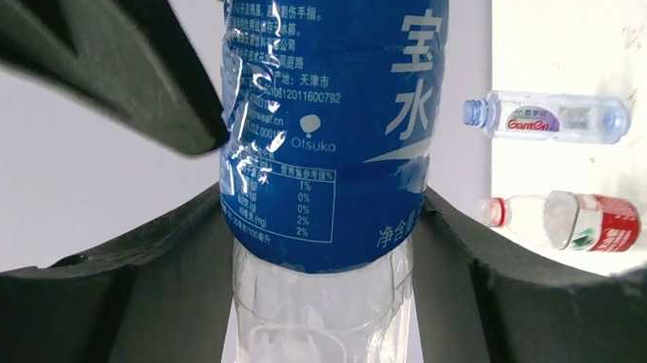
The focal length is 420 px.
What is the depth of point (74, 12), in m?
0.079
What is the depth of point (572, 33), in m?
0.573
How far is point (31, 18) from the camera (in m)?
0.081
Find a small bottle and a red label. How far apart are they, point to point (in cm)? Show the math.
Small bottle: pixel (562, 220), depth ≈ 41.7 cm
Red label: pixel (622, 219), depth ≈ 41.2 cm
Gap in the image plane ≈ 5.8 cm
Depth gap = 41.7 − 41.2 = 0.5 cm
Straight-line distance = √(gap in the image plane² + depth gap²) = √(5.8² + 0.5²) = 5.8 cm
